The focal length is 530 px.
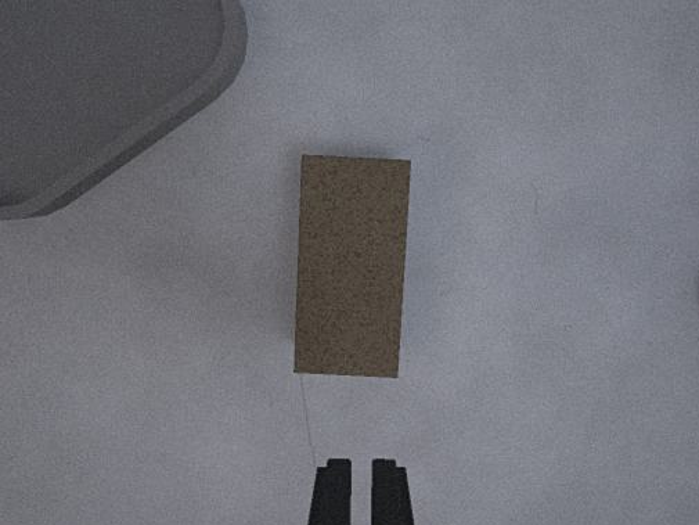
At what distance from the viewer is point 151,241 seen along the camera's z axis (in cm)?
25.4

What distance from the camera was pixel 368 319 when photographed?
21.9cm

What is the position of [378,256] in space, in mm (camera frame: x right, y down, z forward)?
(12, -2, 215)

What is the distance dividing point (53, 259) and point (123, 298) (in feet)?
0.12

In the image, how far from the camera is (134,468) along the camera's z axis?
10.64 inches

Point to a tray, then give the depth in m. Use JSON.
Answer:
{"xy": [68, 60], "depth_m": 0.241}

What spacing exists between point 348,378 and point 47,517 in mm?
170

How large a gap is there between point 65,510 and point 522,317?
250 mm

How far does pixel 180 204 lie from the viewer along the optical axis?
25.1 cm

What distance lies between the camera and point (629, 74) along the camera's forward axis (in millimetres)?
236

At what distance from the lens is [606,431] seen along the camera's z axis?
26.0 cm

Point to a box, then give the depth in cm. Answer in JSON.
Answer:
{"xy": [350, 265], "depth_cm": 21.6}

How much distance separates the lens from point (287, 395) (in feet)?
0.86

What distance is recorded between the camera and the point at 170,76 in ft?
0.79

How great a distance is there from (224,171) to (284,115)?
0.04 m

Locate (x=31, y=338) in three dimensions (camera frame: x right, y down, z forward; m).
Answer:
(-0.155, 0.037, 0.263)
